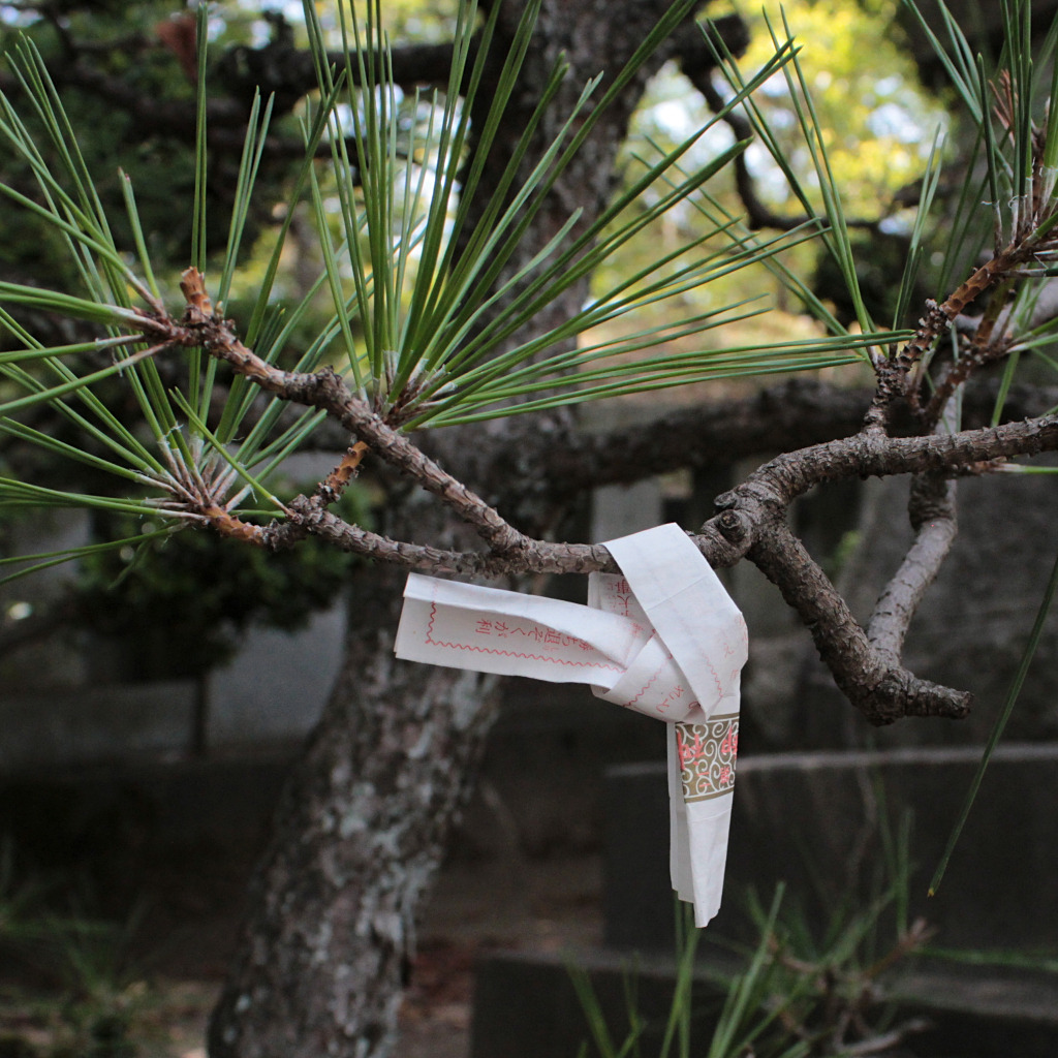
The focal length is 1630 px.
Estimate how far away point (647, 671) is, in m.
0.39
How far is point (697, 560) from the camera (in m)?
0.38
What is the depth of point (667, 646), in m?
0.39
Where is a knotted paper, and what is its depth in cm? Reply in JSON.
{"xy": [624, 663], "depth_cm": 39.6}
